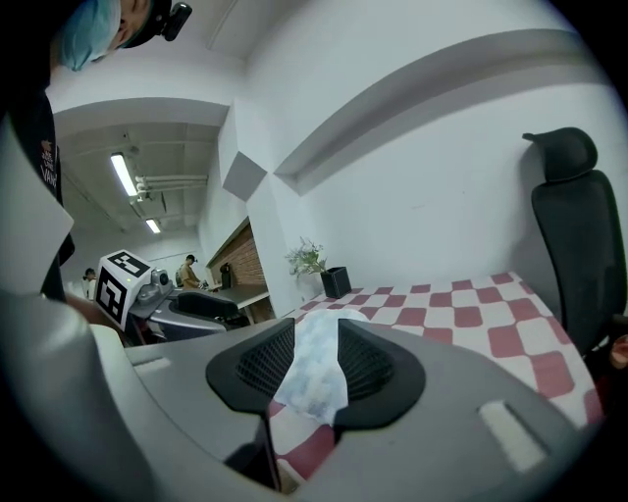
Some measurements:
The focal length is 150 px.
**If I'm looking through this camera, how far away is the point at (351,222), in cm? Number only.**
69.3

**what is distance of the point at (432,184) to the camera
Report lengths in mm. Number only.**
431

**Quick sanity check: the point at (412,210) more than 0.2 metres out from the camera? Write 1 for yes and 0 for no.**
1

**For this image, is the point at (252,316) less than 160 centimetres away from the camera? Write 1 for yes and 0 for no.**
0

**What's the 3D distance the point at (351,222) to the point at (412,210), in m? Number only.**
0.277

